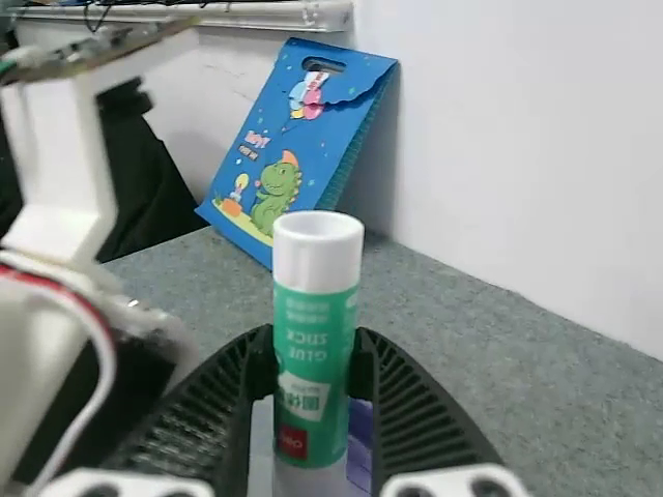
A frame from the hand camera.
the depth at the white cap at (317, 255)?
[A] 10.4 cm [B] 18.4 cm
Answer: [A]
When you look at this photo, can you tell me which of the two, the spot at pixel (374, 167) or the spot at pixel (629, 342), is positioned farther away from the camera that took it?
[A] the spot at pixel (629, 342) [B] the spot at pixel (374, 167)
Answer: [B]
Quick one: depth of the spot at pixel (280, 25)?
[A] 257.7 cm [B] 126.8 cm [C] 62.4 cm
Answer: [C]
Does the spot at pixel (192, 407) appear deeper in the image than the spot at pixel (379, 77)?
[A] Yes [B] No
Answer: [B]
Tell me how far into the scene the spot at pixel (558, 246) sits, measured from the camera.
[A] 44.3 cm [B] 76.8 cm [C] 229.9 cm [D] 132.8 cm
Answer: [A]
Estimate how far from the lens the spot at pixel (616, 441) is.
[A] 33.0 cm [B] 18.4 cm
Answer: [A]
